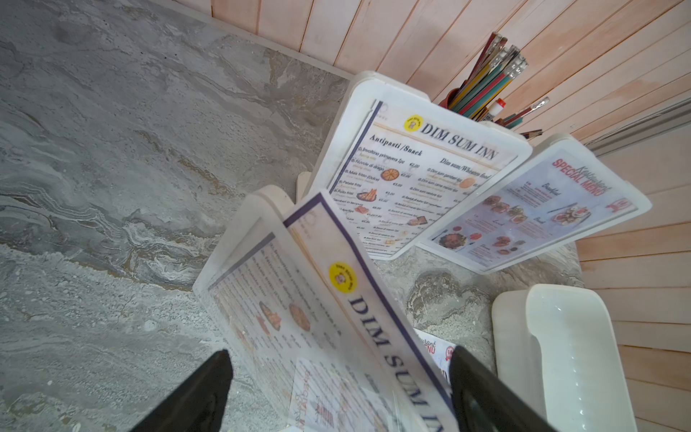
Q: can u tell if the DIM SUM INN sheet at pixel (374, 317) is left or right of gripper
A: Right.
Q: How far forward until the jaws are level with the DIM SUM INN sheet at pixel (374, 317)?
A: ~0.6 cm.
